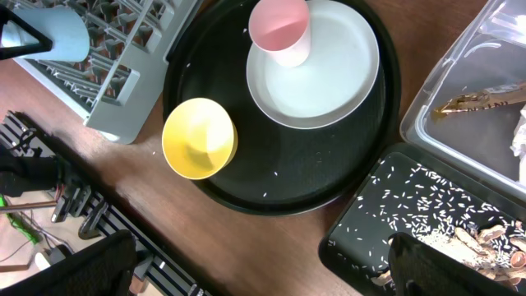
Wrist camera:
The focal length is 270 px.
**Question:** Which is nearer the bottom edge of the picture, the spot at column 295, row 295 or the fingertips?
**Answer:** the spot at column 295, row 295

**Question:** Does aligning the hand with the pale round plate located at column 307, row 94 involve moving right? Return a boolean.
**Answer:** true

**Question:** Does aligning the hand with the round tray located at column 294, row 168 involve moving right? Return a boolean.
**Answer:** true

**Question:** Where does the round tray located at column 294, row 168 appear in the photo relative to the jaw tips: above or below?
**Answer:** above

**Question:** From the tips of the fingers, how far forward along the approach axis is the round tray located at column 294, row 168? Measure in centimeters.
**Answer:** 27.8

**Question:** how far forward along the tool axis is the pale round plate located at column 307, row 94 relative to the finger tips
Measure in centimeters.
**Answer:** 32.2

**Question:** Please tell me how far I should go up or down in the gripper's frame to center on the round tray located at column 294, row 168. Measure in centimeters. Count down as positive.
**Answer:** 12.2

